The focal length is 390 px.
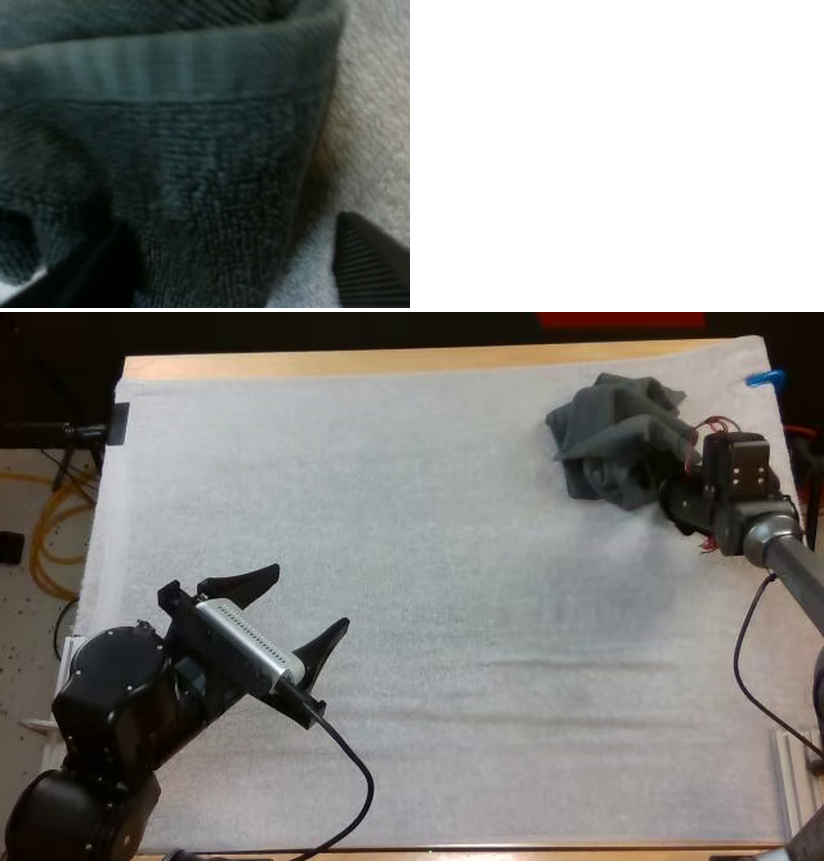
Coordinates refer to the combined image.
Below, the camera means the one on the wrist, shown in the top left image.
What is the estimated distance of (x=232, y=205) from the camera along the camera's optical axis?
0.388 feet

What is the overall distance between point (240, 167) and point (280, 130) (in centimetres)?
1.6

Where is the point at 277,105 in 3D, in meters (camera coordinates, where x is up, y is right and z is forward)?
(0.015, 0.019, 0.111)

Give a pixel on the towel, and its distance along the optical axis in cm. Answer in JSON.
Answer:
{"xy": [193, 161], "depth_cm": 11.3}

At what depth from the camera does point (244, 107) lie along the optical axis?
11.0 centimetres

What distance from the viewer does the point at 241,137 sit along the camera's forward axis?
111 mm

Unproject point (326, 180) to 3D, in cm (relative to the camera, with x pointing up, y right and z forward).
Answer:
(-0.7, 3.9, 12.9)

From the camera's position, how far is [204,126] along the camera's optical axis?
0.111 meters

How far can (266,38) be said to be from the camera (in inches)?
4.26

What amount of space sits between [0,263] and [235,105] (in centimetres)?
8.8

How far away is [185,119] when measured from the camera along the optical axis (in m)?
0.111

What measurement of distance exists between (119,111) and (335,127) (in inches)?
2.65

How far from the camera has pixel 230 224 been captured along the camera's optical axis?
0.120 meters

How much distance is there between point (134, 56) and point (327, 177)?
72mm

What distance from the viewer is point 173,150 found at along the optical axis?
0.113 m
